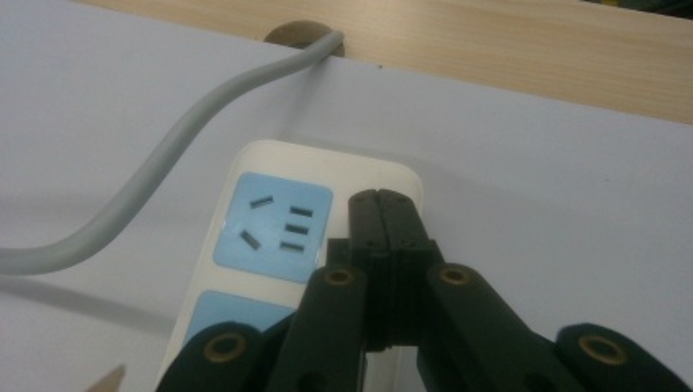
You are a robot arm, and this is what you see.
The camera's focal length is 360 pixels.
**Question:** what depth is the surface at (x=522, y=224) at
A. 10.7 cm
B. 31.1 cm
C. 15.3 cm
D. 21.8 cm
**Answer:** C.

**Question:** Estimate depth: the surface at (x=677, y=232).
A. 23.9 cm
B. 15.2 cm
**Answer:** B.

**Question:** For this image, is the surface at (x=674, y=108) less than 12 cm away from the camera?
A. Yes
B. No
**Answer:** B.

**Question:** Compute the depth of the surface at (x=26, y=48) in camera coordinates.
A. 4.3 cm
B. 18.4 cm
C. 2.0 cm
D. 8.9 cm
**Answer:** B.

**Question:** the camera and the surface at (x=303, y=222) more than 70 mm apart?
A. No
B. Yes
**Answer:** B.

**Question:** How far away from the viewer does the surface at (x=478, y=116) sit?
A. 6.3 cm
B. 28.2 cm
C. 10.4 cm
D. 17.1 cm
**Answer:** D.

